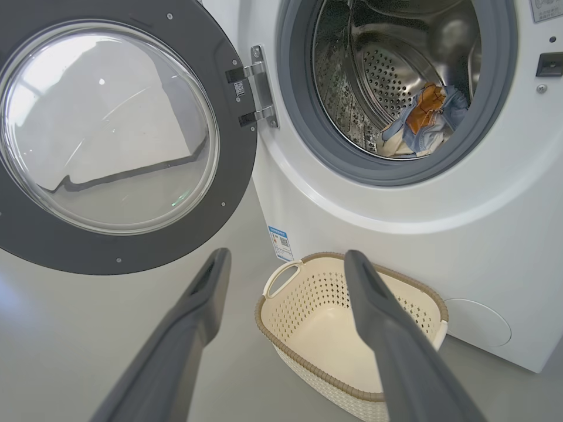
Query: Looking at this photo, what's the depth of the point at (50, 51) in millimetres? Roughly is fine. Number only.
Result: 329
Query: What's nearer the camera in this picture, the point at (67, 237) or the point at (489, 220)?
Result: point at (489, 220)
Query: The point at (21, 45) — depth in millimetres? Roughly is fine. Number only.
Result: 315
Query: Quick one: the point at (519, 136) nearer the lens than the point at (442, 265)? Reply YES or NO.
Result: YES.
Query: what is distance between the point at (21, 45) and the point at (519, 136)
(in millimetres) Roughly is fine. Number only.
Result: 563
